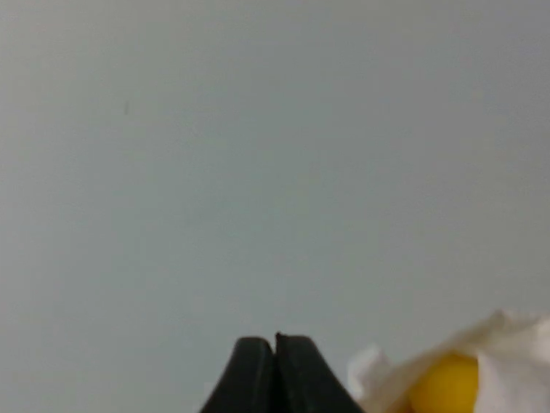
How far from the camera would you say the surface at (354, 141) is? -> Approx. 20.6 in.
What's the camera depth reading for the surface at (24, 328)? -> Approx. 24.2 in.
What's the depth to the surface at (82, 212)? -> Approx. 21.8 in.
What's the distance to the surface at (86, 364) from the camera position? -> Approx. 25.0 in.
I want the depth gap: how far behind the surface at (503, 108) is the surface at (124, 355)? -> Approx. 4.6 in.
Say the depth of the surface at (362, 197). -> Approx. 21.4 in.
